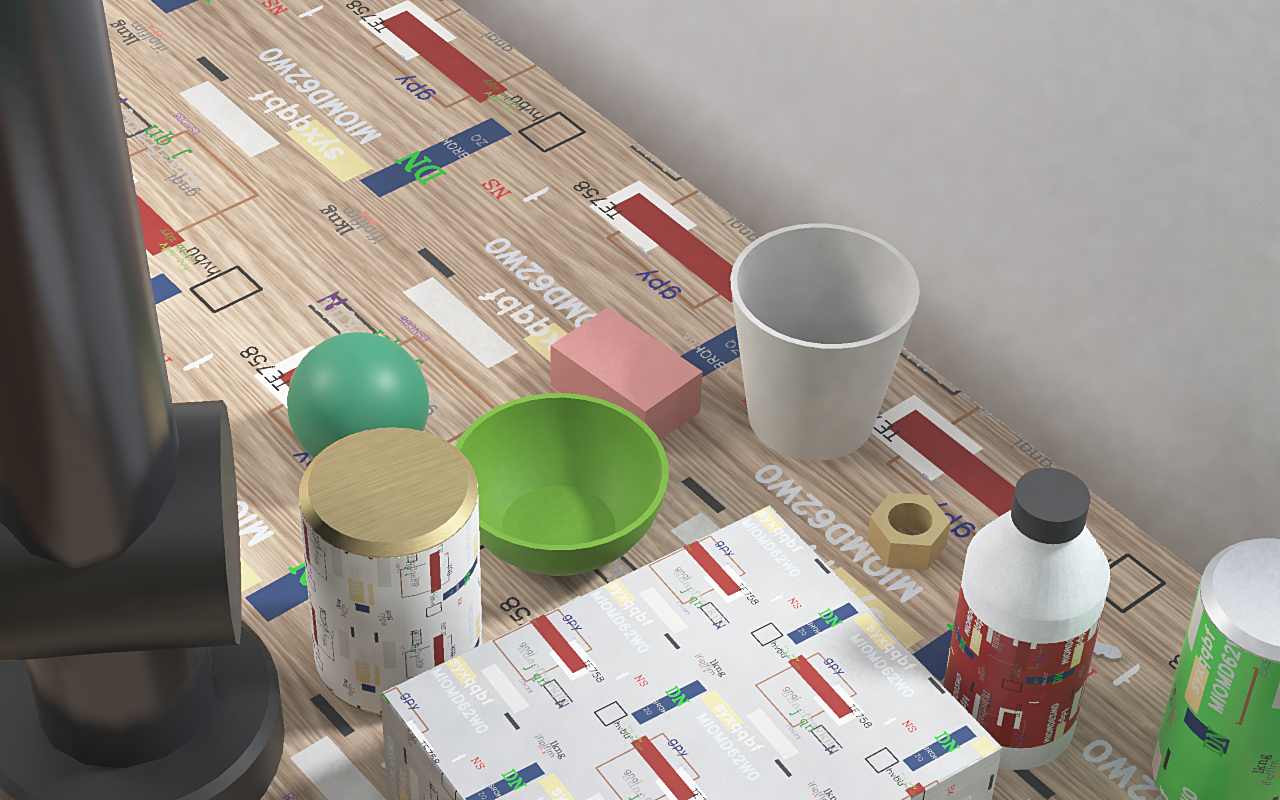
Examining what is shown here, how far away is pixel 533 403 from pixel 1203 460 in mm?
374

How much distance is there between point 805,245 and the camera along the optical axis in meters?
1.194

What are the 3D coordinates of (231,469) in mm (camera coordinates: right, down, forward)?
(-163, 28, 993)

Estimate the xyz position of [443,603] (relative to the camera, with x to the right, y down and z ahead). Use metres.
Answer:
(-0.082, 0.085, 1.035)

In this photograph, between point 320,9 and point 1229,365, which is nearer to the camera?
point 1229,365

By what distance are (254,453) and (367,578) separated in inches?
7.82

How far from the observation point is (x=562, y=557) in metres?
1.098

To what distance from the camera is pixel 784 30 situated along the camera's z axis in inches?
56.10

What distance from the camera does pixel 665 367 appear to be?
1202 millimetres

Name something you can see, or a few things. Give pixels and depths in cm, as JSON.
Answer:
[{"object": "bottle", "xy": [1029, 619], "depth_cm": 99.9}, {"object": "ball", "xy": [355, 390], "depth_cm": 113.7}]

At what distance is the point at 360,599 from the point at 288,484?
0.549 feet

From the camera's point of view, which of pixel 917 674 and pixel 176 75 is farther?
pixel 176 75

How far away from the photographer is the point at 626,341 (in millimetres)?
1214

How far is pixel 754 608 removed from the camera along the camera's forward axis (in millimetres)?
1046

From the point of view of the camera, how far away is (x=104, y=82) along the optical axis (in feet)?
2.500

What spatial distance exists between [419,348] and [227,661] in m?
0.246

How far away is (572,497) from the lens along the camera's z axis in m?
1.169

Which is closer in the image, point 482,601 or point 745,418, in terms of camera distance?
point 482,601
